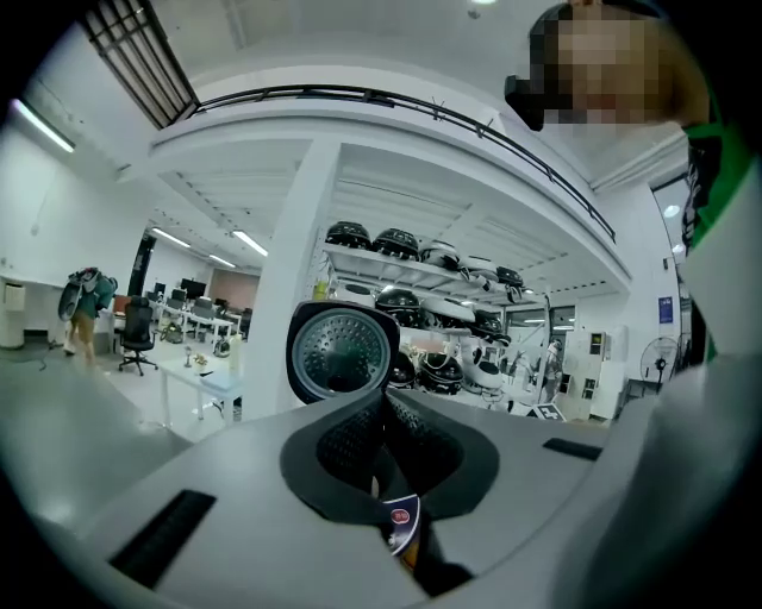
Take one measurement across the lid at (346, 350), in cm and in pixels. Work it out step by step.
True size ≈ 26.7 cm
Edges: (286, 354), (397, 347)
Size in the image = √((397 - 286)² + (354 - 347)²) = 111 px
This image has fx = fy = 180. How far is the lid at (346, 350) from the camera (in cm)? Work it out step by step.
Distance = focal length × true size / size in the image = 180 × 26.7 / 111 = 43.3 cm
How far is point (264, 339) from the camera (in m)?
0.850
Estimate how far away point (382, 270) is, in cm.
142.3
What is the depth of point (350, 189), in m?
1.915
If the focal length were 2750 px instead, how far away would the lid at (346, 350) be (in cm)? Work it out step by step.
Distance = focal length × true size / size in the image = 2750 × 26.7 / 111 = 661.5 cm
